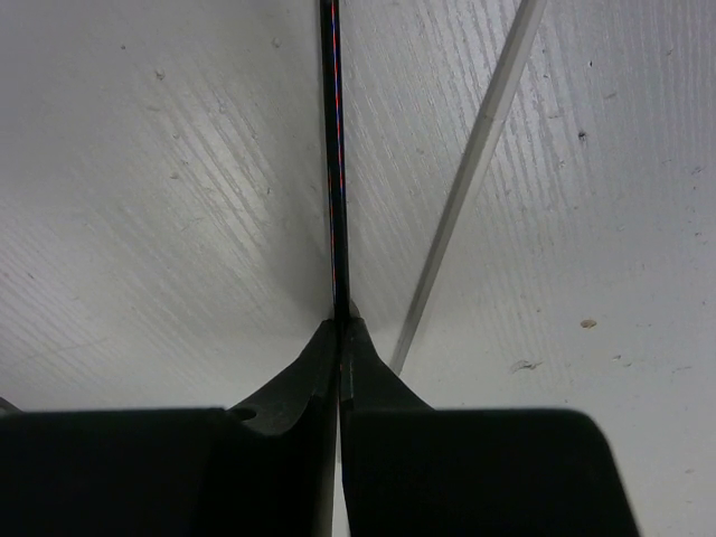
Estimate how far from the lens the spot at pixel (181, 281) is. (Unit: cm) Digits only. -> 13.6
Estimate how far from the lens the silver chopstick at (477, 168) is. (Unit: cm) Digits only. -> 12.0
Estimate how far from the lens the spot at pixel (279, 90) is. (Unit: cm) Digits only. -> 10.6
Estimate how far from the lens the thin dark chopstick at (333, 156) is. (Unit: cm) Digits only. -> 11.5
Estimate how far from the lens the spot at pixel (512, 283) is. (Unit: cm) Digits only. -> 14.3
